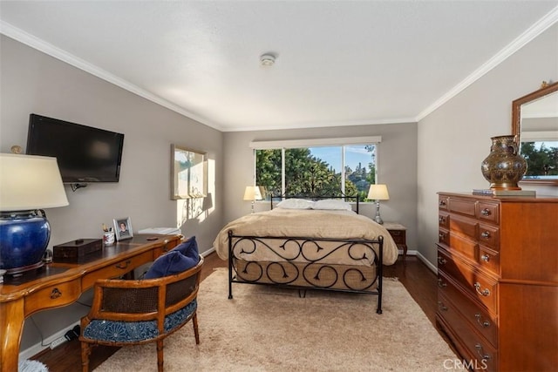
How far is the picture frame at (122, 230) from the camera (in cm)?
264.8
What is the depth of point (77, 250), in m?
1.88
